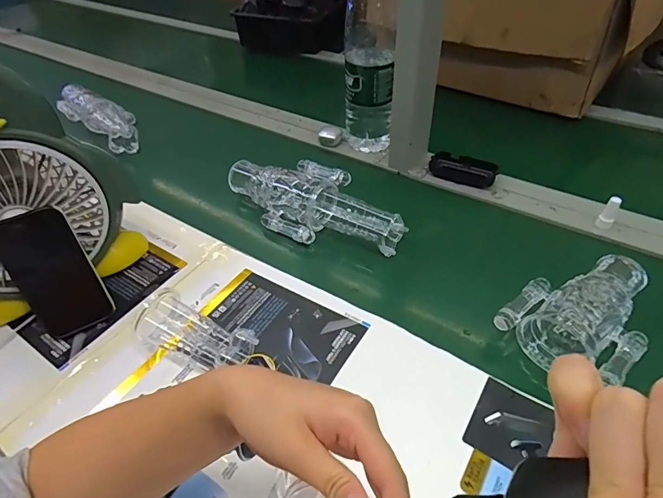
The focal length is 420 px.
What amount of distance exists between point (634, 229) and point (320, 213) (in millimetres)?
455

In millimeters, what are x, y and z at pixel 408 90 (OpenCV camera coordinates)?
(115, -236, 629)

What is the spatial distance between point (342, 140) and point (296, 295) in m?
0.38

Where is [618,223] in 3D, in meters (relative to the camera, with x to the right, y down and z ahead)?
(0.416, -0.037, 0.610)

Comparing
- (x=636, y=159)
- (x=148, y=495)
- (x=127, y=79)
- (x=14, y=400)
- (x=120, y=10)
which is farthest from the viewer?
(x=120, y=10)

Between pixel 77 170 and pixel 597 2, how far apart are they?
0.82 meters

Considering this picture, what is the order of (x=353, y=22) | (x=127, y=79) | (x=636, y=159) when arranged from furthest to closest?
(x=127, y=79) → (x=636, y=159) → (x=353, y=22)

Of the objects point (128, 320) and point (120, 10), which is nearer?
point (128, 320)

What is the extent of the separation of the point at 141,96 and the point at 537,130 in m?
0.94

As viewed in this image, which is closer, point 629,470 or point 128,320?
point 629,470

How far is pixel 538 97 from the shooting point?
83.6cm

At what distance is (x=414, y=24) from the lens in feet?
1.84

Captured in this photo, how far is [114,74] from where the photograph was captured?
116.2cm

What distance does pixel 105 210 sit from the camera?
0.55 m

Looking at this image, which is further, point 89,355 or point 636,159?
point 636,159

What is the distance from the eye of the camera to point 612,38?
2.448ft

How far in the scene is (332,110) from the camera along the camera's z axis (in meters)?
1.55

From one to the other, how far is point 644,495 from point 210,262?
0.56 meters

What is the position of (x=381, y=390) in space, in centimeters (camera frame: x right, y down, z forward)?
(5.6, 16.0, 47.5)

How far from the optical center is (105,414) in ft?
1.06

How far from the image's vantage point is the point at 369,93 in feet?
2.29

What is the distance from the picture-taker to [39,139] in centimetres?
46.1

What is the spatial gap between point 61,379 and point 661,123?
3.566 ft
